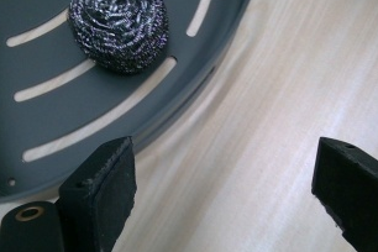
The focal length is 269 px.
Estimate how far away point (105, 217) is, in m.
0.073
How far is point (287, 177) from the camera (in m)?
0.183
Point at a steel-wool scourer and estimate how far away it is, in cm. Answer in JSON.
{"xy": [118, 29], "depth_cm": 15.4}
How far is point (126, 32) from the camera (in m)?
0.155
